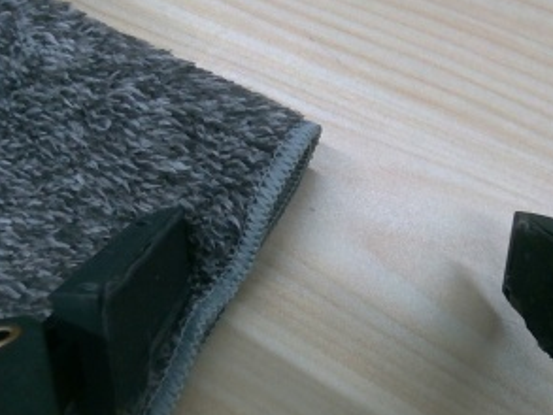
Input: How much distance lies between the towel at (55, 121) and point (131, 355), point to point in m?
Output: about 0.063 metres
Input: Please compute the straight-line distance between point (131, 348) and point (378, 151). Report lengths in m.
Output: about 0.086 metres
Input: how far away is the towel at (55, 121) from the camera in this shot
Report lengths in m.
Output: about 0.103 metres
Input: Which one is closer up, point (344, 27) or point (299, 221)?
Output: point (299, 221)
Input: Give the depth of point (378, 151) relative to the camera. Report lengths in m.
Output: about 0.123 metres
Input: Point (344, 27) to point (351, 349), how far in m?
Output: about 0.108 metres
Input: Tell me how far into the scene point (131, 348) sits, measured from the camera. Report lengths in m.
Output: about 0.069 metres
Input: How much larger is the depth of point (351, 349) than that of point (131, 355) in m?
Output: about 0.032 metres
